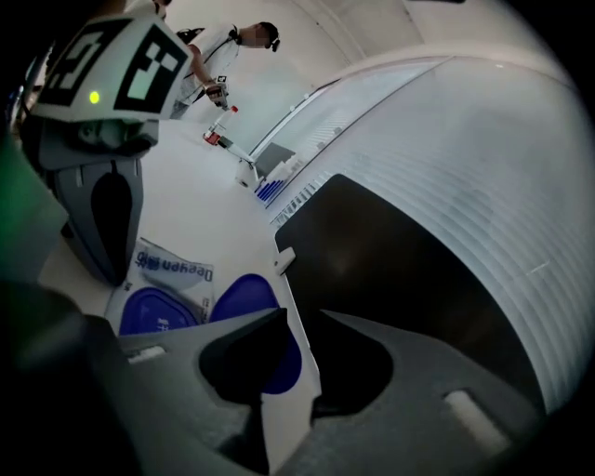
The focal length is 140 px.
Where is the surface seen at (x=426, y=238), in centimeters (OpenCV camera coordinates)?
(16.7, 0.2, 14.7)

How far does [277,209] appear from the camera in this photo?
1.635 feet

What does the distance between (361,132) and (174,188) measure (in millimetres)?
540

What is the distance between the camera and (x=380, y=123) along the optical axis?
33.1cm

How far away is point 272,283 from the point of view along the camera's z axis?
27.0 centimetres

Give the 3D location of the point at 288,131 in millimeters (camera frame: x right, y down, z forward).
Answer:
(-80, -832, 954)

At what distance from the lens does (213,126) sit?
0.470m

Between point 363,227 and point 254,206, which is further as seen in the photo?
point 254,206

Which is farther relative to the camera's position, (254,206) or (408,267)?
(254,206)

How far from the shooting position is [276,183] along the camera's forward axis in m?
0.522

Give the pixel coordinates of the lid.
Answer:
[249,297]

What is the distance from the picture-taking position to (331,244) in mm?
248

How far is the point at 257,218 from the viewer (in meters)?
0.425

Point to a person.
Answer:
(224,46)

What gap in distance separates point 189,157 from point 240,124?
6.564 feet

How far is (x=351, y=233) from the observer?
229 millimetres

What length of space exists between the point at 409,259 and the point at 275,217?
16.11 inches

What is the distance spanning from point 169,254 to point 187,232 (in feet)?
0.236

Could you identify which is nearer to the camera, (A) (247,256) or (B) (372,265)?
(B) (372,265)
